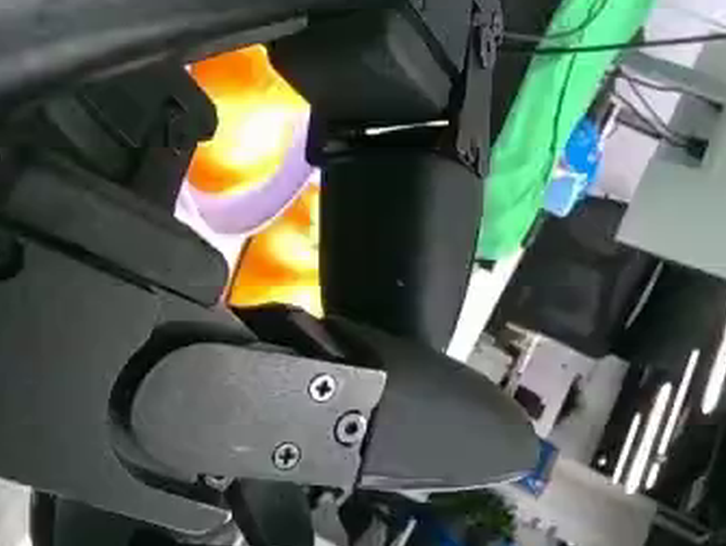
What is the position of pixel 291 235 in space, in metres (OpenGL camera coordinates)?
(-0.040, 0.022, -0.483)

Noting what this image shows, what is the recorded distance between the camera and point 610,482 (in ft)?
16.651

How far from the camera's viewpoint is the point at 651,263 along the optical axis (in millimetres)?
1991

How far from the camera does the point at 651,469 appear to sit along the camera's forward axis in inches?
203.38

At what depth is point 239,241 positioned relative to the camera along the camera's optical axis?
46.8cm

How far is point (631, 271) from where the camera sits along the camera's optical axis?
202.2 centimetres

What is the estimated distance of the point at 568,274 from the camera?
2106 mm

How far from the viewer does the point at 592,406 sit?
17.086ft

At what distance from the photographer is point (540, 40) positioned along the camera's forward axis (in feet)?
2.362

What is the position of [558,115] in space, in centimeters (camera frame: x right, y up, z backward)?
(19.1, 15.5, -82.8)

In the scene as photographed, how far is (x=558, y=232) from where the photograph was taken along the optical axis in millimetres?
2060

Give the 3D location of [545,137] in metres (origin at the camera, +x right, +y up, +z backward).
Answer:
(0.180, 0.135, -0.837)
